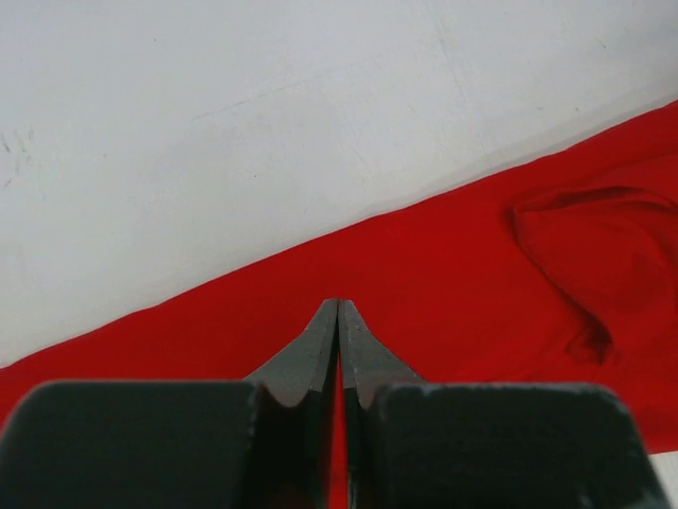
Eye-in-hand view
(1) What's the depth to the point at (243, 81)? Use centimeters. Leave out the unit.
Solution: 29.1
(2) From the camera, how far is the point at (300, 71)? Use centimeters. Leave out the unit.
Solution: 29.0
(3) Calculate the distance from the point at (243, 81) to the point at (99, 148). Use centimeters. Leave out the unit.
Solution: 11.2
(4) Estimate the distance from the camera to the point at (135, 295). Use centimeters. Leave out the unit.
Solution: 26.8
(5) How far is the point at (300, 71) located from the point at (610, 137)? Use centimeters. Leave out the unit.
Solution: 20.5
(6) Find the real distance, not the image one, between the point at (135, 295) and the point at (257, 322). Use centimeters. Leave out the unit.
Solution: 8.7
